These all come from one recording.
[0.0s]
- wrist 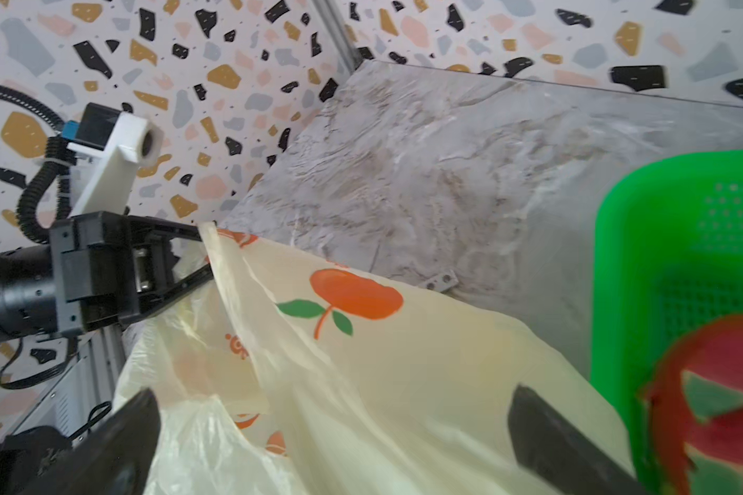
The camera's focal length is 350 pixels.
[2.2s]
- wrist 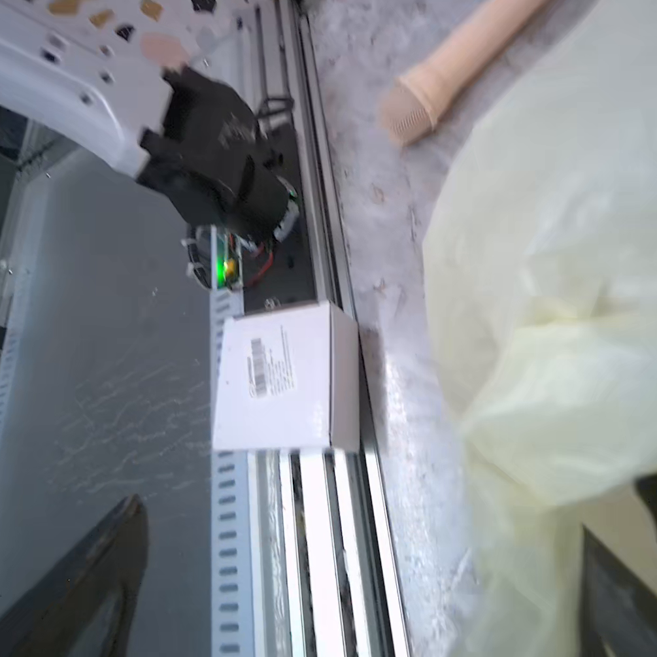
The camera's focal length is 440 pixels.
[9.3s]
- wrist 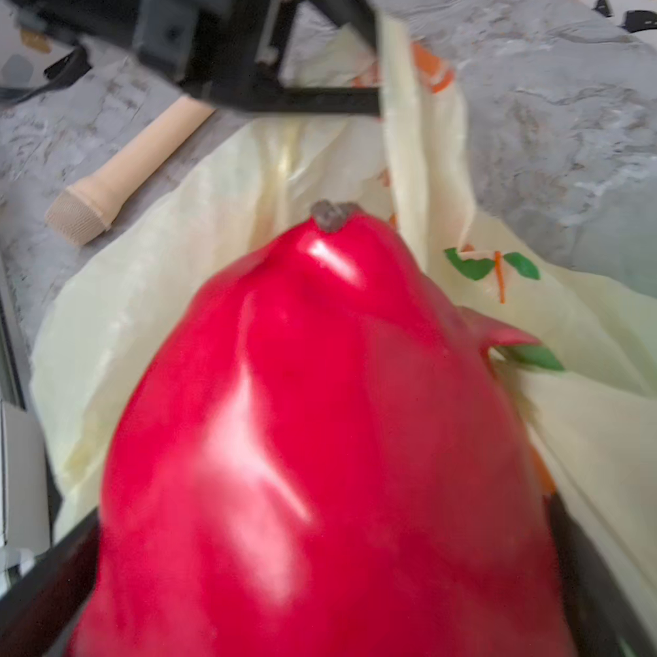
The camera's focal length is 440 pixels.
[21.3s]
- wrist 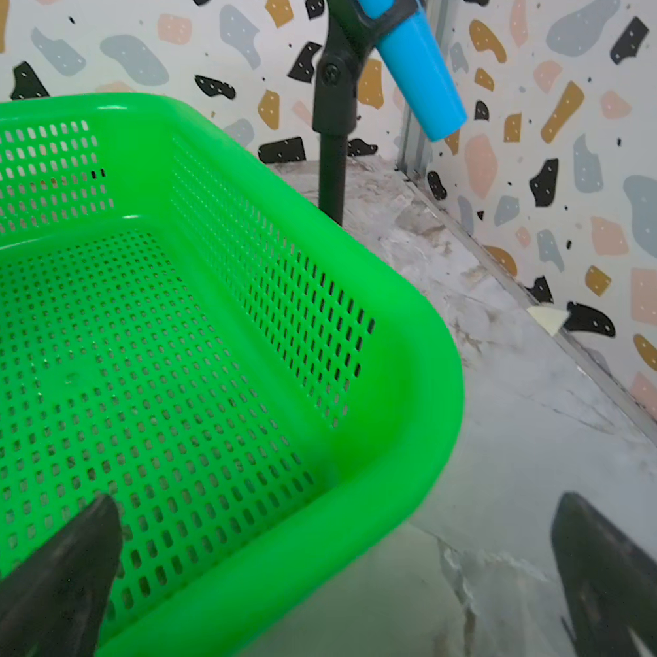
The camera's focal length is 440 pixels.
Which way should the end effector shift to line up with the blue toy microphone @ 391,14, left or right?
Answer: The blue toy microphone @ 391,14? right.
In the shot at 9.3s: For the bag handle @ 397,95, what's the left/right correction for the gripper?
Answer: For the bag handle @ 397,95: 2.6 cm to the right.
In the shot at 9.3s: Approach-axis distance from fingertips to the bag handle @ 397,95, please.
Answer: I'd say 11.9 cm.
